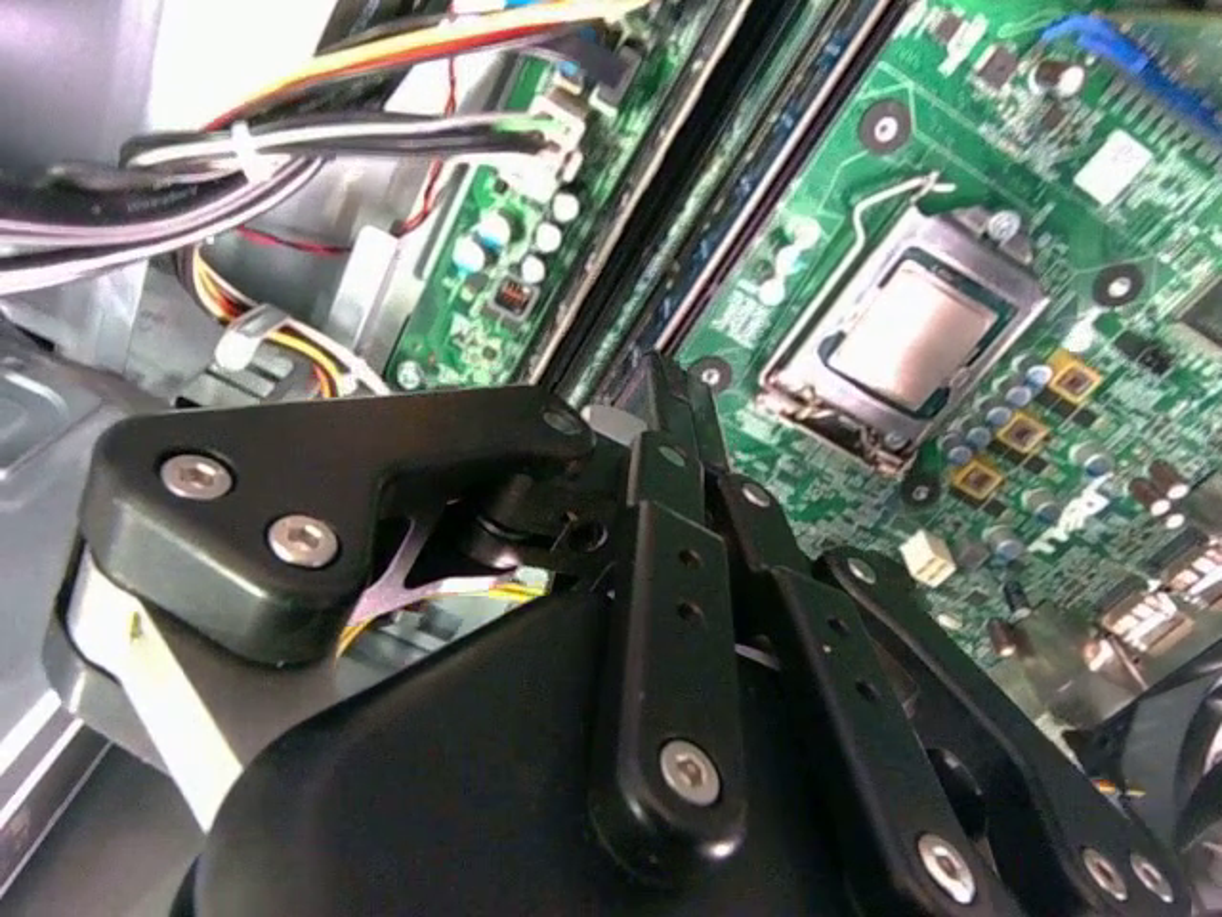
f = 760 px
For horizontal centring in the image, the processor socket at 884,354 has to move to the left.
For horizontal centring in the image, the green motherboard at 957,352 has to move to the left.
